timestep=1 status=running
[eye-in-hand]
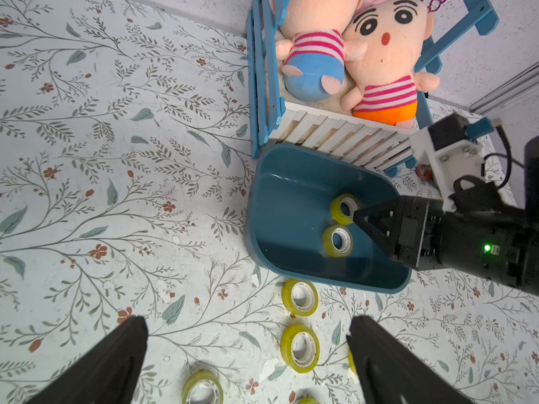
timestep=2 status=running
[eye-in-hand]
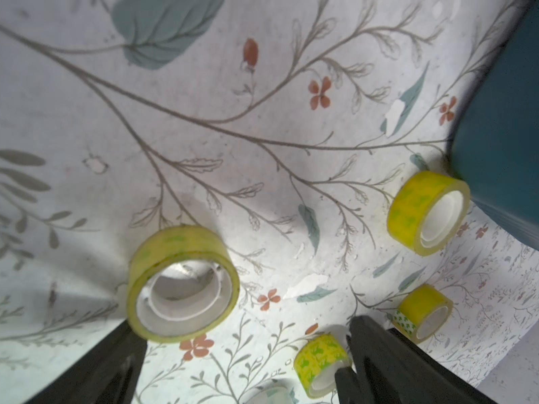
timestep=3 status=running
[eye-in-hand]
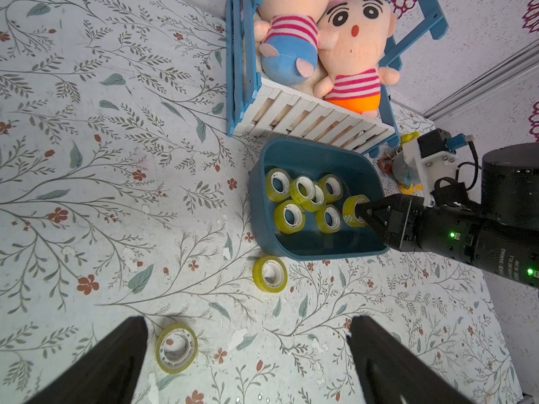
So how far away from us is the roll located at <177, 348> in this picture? 24.6 cm
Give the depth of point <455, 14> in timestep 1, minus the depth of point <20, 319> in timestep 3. 30.4 cm
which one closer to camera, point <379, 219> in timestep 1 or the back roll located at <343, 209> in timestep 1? Point <379, 219> in timestep 1
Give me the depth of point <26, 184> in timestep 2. 6.3 cm
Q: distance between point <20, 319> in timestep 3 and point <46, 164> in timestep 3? 14.6 cm
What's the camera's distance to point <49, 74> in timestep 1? 27.7 cm
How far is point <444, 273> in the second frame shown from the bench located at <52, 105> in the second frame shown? 28.4 cm
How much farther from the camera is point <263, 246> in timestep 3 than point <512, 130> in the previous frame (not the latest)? 20.5 cm
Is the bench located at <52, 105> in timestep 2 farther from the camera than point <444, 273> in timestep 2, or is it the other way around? Point <444, 273> in timestep 2
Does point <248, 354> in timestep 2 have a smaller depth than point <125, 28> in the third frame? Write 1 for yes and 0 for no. 1
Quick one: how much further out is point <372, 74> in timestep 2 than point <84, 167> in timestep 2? 3.3 cm
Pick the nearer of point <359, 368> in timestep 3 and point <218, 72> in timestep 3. Point <359, 368> in timestep 3
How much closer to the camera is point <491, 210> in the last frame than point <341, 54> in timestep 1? 8.7 cm
